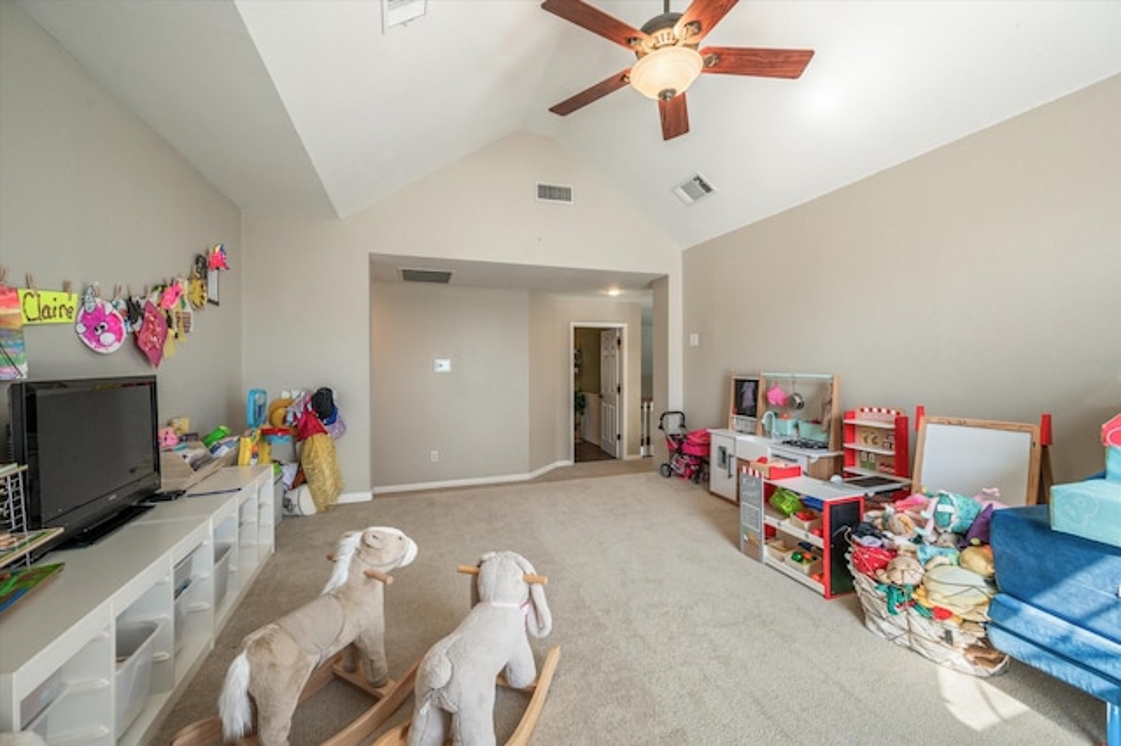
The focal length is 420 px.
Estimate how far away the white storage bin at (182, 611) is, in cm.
164.1
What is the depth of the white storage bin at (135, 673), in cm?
129.6
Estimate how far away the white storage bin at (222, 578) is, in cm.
194.6
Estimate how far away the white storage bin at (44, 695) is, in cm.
104.9
